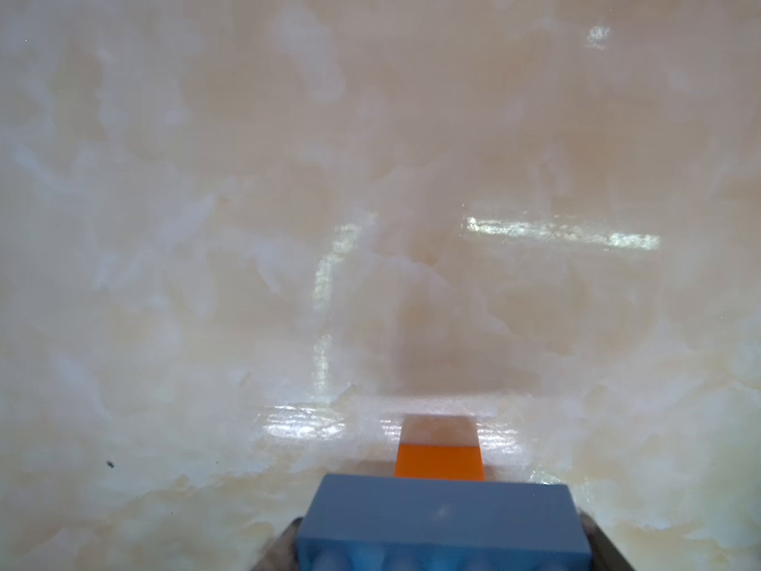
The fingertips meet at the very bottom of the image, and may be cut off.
For the blue block near (443, 569) versus the orange brick, the item nearer the tool tip is the blue block.
